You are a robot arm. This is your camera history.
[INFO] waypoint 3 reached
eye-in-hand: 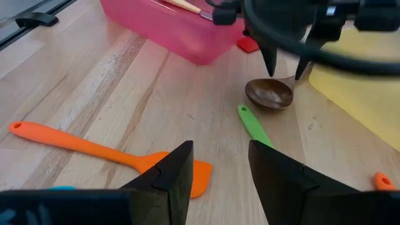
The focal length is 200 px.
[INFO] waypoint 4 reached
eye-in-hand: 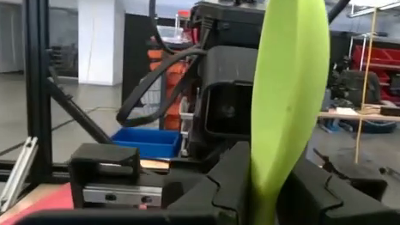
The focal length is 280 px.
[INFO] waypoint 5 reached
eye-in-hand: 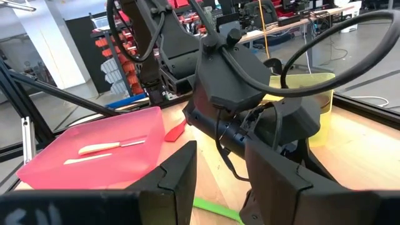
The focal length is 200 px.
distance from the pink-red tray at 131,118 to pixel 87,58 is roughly 3627 millimetres
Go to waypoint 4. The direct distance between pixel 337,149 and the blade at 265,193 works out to 3558 millimetres.
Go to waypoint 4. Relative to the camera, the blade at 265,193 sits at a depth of 76 millimetres.
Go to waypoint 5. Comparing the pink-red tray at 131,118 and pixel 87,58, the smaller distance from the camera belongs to the pink-red tray at 131,118.
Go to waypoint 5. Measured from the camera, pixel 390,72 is 2494 millimetres away.
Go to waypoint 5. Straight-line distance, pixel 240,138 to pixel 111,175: 268 millimetres.
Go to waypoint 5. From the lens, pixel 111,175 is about 370 millimetres away.
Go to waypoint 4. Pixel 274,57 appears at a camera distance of 78 millimetres.
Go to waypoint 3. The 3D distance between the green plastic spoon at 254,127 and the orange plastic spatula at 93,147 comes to 168 millimetres.
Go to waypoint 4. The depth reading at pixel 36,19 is 586 millimetres.
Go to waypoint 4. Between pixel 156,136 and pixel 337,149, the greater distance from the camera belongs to pixel 337,149.
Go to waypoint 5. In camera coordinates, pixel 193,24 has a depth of 2104 millimetres.
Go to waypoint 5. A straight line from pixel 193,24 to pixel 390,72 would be 2494 millimetres long.
